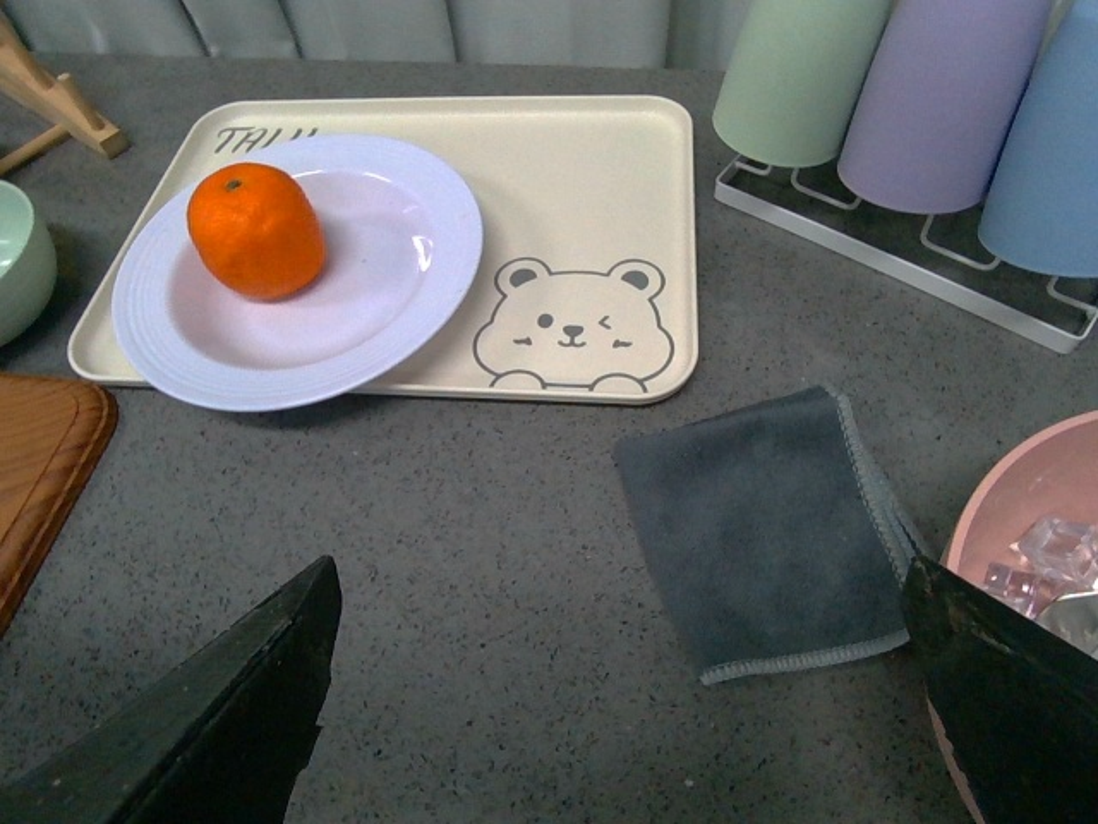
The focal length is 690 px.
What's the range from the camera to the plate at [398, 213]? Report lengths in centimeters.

Somewhere near 44.3 centimeters.

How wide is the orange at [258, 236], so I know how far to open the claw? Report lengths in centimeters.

roughly 6.8 centimeters

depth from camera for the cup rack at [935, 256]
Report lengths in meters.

Approximately 0.398 meters.

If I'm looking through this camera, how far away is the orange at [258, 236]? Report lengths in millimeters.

About 376 millimeters.

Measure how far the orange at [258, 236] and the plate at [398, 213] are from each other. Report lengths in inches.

Looks like 3.8 inches.

